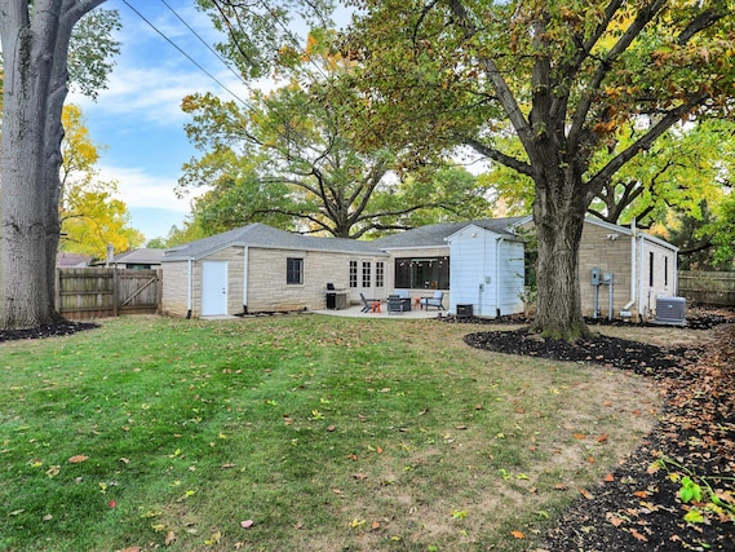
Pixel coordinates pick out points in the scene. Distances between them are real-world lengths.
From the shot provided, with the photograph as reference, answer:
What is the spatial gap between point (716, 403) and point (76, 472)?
21.8ft

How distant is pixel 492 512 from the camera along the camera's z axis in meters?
2.78

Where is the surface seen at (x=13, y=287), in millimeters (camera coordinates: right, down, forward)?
(-8618, 282, 10205)

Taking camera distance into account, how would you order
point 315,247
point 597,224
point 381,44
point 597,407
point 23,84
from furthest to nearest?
point 315,247 → point 597,224 → point 23,84 → point 381,44 → point 597,407

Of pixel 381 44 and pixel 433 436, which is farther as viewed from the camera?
pixel 381 44

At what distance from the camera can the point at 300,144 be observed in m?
24.5

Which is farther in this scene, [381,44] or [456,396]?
[381,44]

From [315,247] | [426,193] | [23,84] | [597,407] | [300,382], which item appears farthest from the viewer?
[426,193]

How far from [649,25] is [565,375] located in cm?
742

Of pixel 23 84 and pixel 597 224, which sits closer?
pixel 23 84

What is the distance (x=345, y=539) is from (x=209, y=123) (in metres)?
23.5

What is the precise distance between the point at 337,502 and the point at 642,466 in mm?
2558

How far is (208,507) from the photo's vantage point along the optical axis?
278 centimetres

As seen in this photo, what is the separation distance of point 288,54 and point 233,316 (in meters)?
9.02

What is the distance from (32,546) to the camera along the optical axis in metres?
2.36

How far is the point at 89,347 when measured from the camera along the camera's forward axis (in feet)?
27.8

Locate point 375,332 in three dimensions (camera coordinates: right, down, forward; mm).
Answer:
(205, 1490, 10945)

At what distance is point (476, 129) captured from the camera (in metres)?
10.4

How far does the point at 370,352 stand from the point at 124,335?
625 centimetres

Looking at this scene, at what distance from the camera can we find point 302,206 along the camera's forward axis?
26.6 metres

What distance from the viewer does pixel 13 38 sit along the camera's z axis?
10.0m

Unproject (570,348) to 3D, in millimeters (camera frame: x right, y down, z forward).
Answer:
(4014, 1431, 8239)

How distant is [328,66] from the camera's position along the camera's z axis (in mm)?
25104
